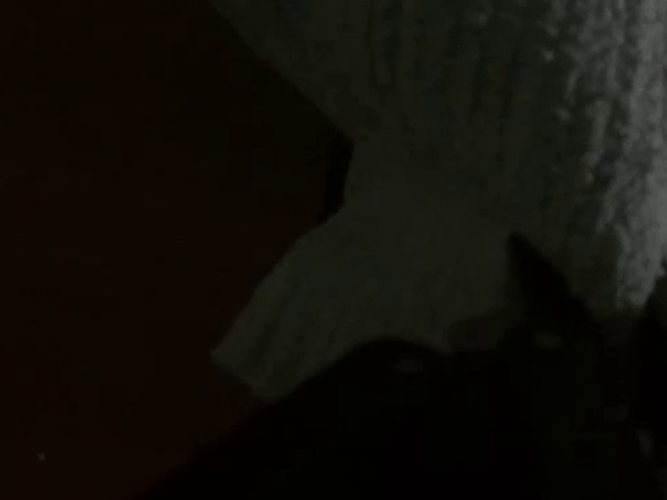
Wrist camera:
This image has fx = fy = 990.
From the viewpoint of this photo, the spot at pixel (16, 19) is 461 millimetres away.
The photo places the spot at pixel (596, 147) at a depth of 141 millimetres.
When the spot at pixel (82, 309) and the spot at pixel (603, 320) are compared by camera distance, the farther is the spot at pixel (82, 309).
The spot at pixel (119, 272) has a depth from the camera of 494 millimetres.
As for the spot at pixel (597, 211) and the spot at pixel (16, 20), the farther away is the spot at pixel (16, 20).
